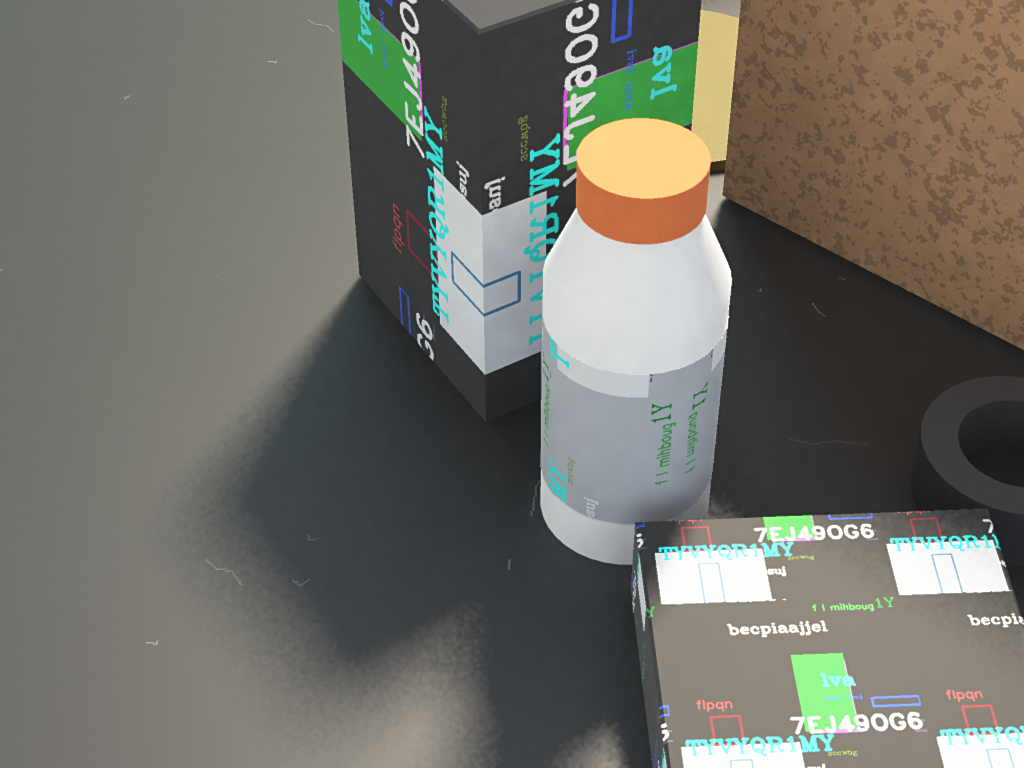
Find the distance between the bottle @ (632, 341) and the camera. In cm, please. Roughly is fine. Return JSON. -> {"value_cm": 42}
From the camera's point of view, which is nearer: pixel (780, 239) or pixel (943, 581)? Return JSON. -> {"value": "pixel (943, 581)"}
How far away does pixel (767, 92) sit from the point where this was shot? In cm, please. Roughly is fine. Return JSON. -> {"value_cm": 54}
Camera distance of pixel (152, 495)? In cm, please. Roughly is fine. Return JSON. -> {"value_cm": 49}
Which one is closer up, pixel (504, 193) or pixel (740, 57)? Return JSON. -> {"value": "pixel (504, 193)"}
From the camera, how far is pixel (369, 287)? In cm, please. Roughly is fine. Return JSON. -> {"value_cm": 55}
